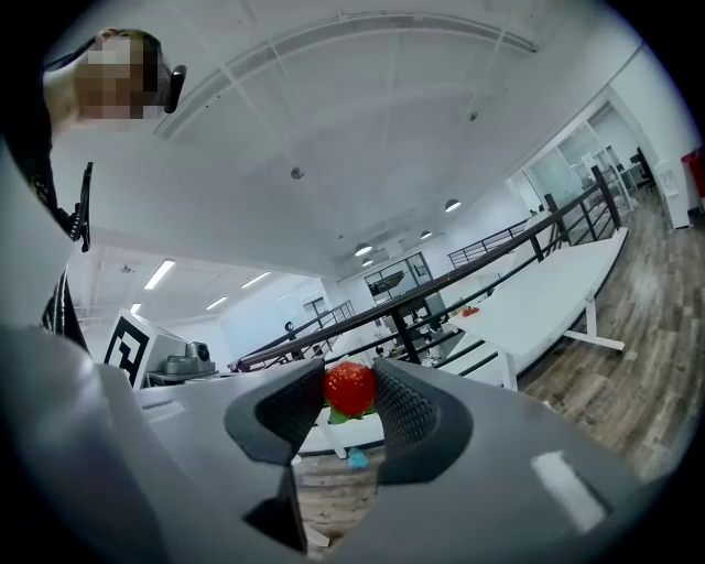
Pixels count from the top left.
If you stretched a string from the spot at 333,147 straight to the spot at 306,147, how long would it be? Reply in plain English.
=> The real-world distance between the spot at 333,147 and the spot at 306,147 is approximately 465 mm.
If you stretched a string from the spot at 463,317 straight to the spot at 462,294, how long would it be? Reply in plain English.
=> The real-world distance between the spot at 463,317 and the spot at 462,294 is approximately 8938 mm.
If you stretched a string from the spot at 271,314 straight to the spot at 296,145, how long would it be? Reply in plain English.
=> The real-world distance between the spot at 271,314 and the spot at 296,145 is approximately 5801 mm.
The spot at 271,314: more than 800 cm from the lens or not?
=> no
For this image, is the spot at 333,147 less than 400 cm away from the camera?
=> yes
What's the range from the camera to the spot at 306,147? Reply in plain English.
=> The distance between the lens and the spot at 306,147 is 2089 mm.
